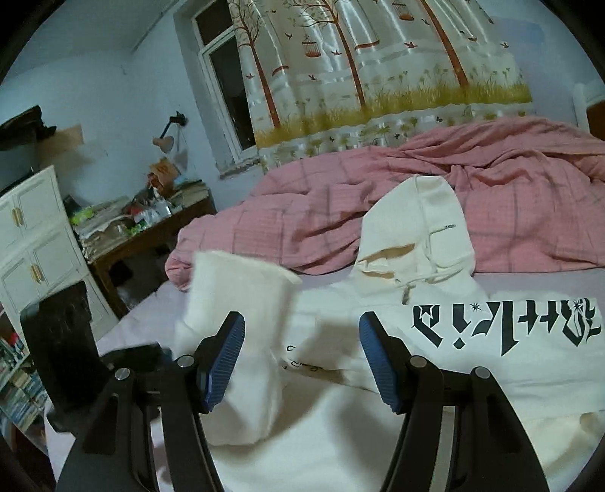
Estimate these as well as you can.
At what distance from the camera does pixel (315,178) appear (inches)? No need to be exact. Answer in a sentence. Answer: I'd say 24 inches.
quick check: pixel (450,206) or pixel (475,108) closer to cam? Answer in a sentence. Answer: Pixel (450,206) is closest.
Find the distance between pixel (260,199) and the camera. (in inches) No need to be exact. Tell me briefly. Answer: Close to 24 inches.
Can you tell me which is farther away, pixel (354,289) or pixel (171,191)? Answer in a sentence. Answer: Pixel (171,191) is further.
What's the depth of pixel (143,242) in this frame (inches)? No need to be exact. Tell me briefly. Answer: About 43 inches.
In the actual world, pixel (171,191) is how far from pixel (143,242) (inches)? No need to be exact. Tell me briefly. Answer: Roughly 19 inches.
